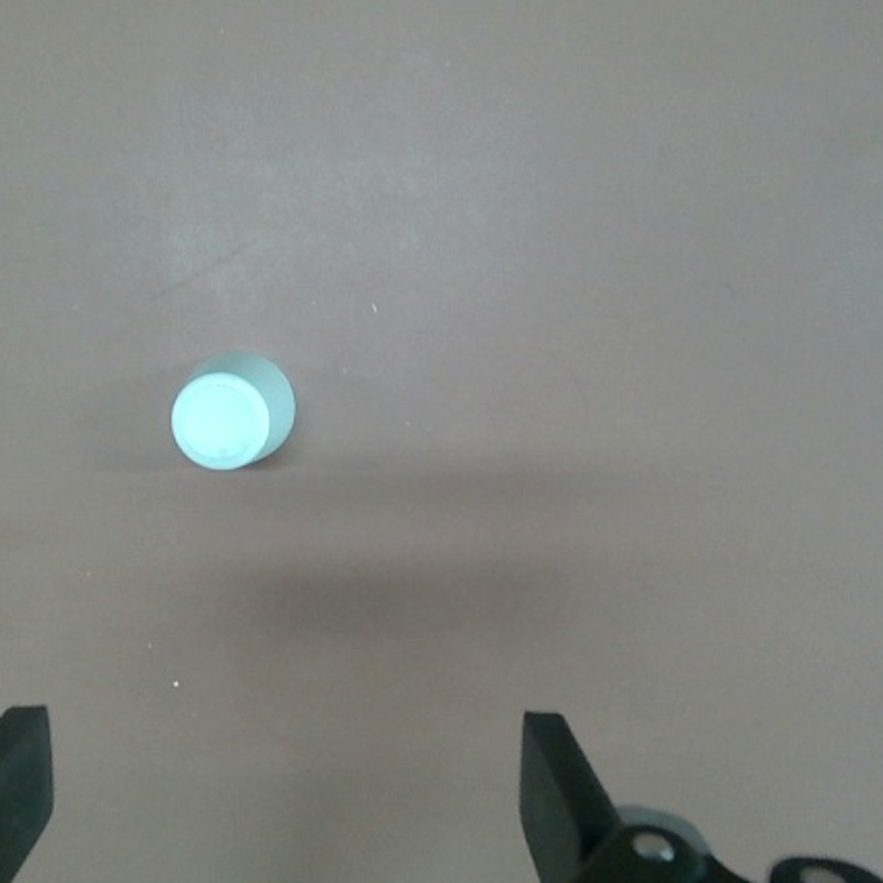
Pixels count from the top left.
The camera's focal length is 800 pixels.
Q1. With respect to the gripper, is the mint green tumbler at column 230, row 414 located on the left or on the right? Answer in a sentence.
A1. Relative to the gripper, the mint green tumbler at column 230, row 414 is on the left.

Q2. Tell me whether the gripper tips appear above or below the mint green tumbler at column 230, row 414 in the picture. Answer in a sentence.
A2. In the picture, the gripper tips are below the mint green tumbler at column 230, row 414.

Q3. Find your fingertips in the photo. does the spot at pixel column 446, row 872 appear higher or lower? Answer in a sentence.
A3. The spot at pixel column 446, row 872 is lower in the photo.

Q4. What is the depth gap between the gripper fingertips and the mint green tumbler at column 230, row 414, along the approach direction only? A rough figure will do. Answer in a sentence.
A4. In the pointing direction, the distance still to close between the jaws and the mint green tumbler at column 230, row 414 is 30 centimeters.

